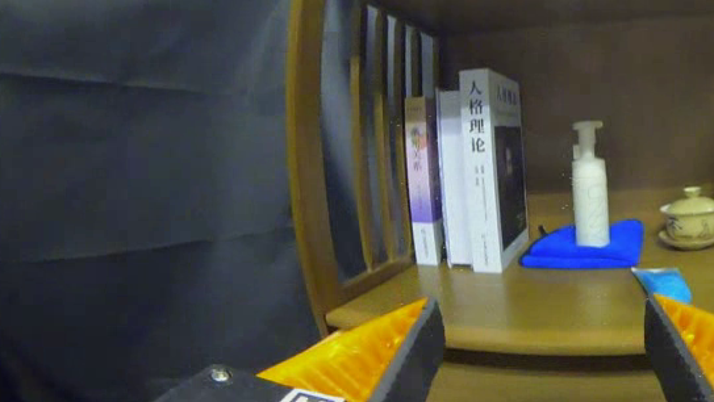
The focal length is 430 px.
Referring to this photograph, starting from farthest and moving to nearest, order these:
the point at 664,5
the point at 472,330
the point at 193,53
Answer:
1. the point at 193,53
2. the point at 664,5
3. the point at 472,330

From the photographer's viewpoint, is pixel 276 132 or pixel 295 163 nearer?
pixel 295 163

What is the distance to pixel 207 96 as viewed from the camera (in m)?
0.924

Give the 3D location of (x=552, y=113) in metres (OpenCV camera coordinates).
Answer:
(0.276, -0.142, 0.555)

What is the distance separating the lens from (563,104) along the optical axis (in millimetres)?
544

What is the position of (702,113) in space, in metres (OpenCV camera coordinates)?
(0.465, -0.126, 0.437)

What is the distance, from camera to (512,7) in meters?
0.455

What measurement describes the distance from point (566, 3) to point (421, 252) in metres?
0.402

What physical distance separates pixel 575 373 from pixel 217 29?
3.343 feet

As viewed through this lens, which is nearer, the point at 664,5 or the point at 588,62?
the point at 664,5

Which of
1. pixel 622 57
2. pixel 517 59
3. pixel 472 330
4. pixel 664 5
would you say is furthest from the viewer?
pixel 517 59

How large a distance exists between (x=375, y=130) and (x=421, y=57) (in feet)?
0.528

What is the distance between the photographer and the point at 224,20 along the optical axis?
0.938 m

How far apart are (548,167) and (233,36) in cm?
80.9

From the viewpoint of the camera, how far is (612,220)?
1.758 feet

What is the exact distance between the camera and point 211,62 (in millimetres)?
924

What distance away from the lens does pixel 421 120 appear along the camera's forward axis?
503mm

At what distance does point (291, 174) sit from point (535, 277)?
0.914 feet

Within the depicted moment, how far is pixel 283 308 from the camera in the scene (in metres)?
1.060

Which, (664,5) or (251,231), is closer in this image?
(664,5)

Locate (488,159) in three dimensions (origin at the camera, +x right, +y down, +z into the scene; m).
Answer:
(0.142, -0.051, 0.449)

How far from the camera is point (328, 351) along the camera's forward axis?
0.412 feet

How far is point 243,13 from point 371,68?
2.272ft
